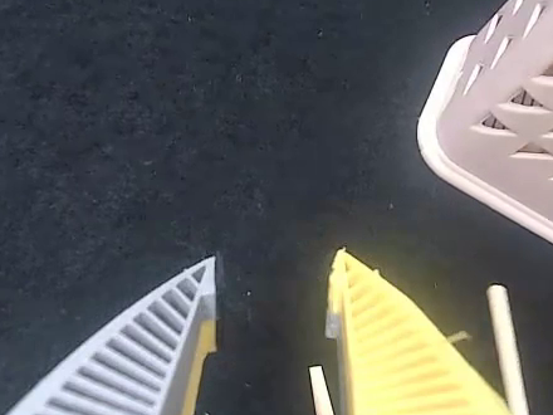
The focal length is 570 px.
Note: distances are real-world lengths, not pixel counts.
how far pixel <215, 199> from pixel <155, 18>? 0.07 metres
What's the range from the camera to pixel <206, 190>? 0.19 metres
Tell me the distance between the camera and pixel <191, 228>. 0.18 metres
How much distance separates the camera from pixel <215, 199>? 0.19 metres
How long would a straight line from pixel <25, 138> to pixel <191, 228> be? 0.06 metres
